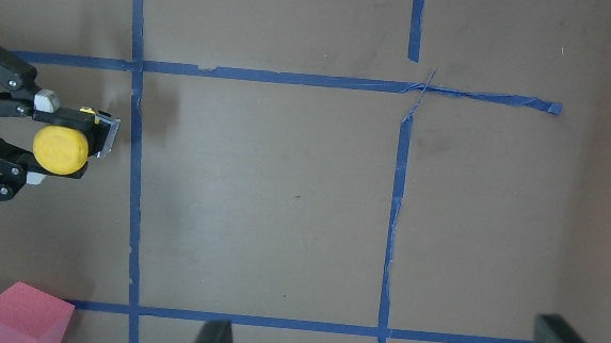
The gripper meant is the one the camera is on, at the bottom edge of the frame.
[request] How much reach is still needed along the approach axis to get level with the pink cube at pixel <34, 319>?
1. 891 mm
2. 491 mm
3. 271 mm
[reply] 3
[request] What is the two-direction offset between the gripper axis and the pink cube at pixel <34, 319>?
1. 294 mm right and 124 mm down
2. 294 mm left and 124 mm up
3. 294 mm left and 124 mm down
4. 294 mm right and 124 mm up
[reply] 3
